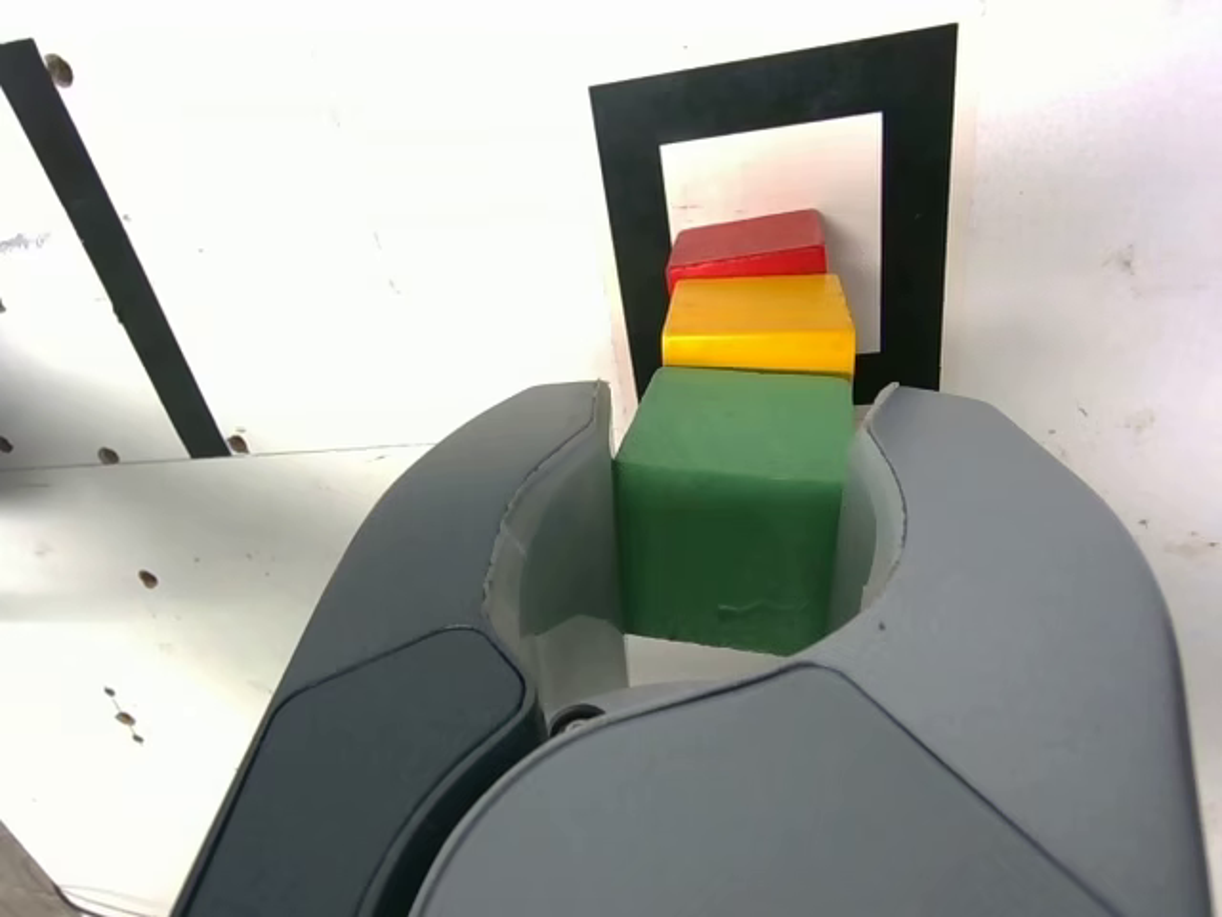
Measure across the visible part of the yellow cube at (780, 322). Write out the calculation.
True span ≈ 4.1 cm
Opposite edges: (668, 314), (853, 328)
Apparent span = √((853 − 668)² + (328 − 314)²) = 186 px
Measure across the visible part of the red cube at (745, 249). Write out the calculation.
True span ≈ 4.0 cm
Opposite edges: (670, 259), (823, 240)
Apparent span = √((823 − 670)² + (259 − 240)²) = 154 px
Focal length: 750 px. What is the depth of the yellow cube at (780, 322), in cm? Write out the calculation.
Depth = focal length × true span ÷ apparent span = 750 × 4.1 ÷ 186 = 16.5 cm
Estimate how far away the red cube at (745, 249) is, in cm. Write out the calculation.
Depth = focal length × true span ÷ apparent span = 750 × 4.0 ÷ 154 = 19.5 cm
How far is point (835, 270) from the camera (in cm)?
22.4
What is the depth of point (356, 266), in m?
0.249
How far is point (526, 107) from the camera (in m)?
0.216
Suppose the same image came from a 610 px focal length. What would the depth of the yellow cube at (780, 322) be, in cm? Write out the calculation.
Depth = focal length × true span ÷ apparent span = 610 × 4.1 ÷ 186 = 13.4 cm
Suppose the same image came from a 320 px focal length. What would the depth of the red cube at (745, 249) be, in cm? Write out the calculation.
Depth = focal length × true span ÷ apparent span = 320 × 4.0 ÷ 154 = 8.3 cm
